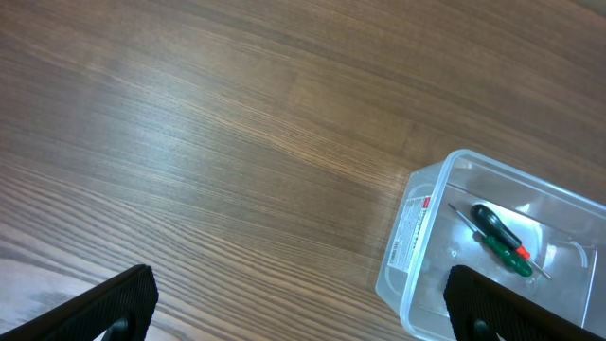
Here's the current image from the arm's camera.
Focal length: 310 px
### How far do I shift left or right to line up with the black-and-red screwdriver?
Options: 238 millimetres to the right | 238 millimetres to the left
238 millimetres to the right

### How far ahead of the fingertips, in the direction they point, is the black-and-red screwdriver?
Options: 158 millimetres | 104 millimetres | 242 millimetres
242 millimetres

